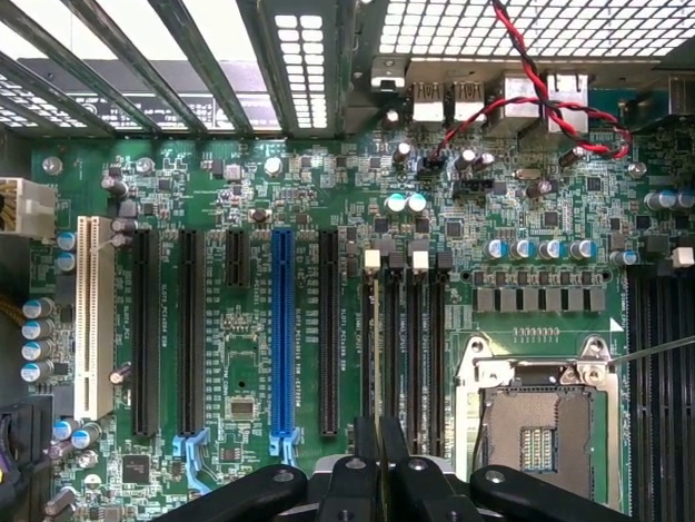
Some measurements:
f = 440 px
Prompt: How far does point (x=132, y=452) lie from the point of view of this shot?
Response: That's 194 millimetres.

Prompt: How far does point (x=289, y=374) lie from the point of view of this shot?
Response: That's 195 millimetres.

Prompt: How far does point (x=67, y=136) lie from the point of view of this shot?
Response: That's 196 millimetres.

Prompt: How far does point (x=268, y=195) lie from the point of view of this shot?
Response: That's 201 millimetres.

Prompt: How far does point (x=571, y=463) lie from the point of view of this shot?
Response: That's 199 millimetres.

Prompt: How far does point (x=527, y=85) lie from the point of view of this shot?
Response: That's 178 millimetres.

Prompt: So how far is point (x=132, y=452) from point (x=326, y=40)?
Response: Roughly 188 millimetres in a straight line.

Prompt: Tell me the distance from the viewpoint to point (x=326, y=40).
Response: Roughly 119 millimetres.

